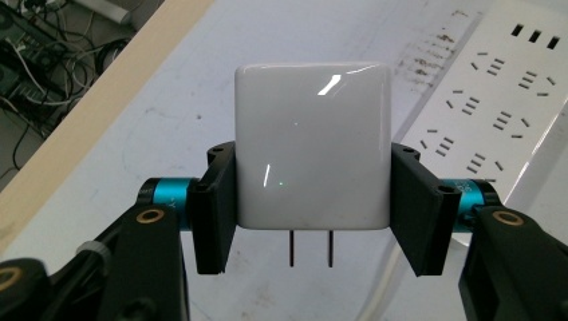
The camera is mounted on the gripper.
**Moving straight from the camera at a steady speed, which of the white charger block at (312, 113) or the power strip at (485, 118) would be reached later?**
the power strip

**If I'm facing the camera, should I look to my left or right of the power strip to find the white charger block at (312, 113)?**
right

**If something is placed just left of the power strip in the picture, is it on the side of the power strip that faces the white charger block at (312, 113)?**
yes

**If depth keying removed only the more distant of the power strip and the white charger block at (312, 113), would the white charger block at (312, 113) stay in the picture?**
yes

